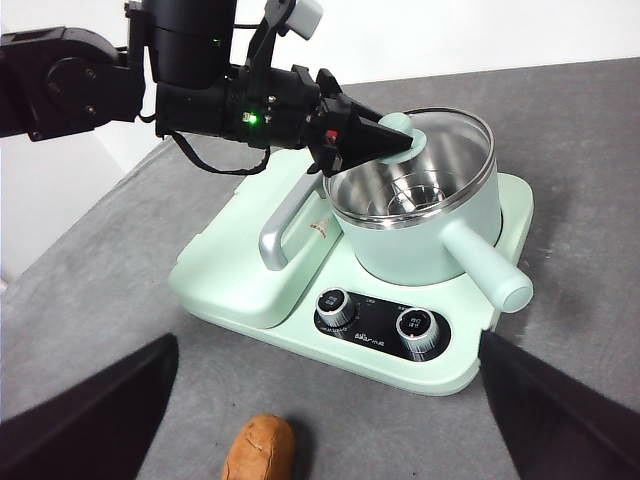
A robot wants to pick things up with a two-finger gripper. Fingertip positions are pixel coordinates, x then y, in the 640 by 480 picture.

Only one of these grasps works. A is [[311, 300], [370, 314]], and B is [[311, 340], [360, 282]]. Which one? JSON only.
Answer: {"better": "A", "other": "blocked"}

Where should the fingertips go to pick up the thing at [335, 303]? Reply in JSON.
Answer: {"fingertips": [[310, 295], [369, 326]]}

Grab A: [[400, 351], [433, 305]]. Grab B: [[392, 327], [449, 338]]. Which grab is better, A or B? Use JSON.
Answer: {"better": "B", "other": "blocked"}

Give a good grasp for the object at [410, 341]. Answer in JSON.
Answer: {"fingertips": [[390, 344], [450, 322]]}

